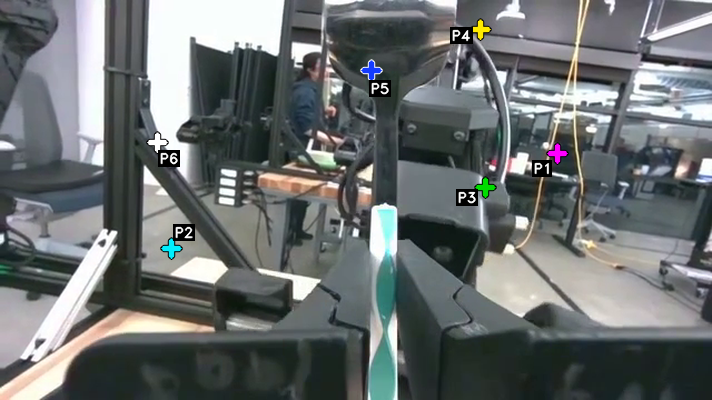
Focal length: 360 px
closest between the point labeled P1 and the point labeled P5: point labeled P5
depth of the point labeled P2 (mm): 2384
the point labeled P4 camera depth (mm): 4268
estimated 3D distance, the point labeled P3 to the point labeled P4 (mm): 4774
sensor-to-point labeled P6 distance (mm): 435
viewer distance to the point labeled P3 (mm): 171
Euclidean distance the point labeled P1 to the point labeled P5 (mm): 4557
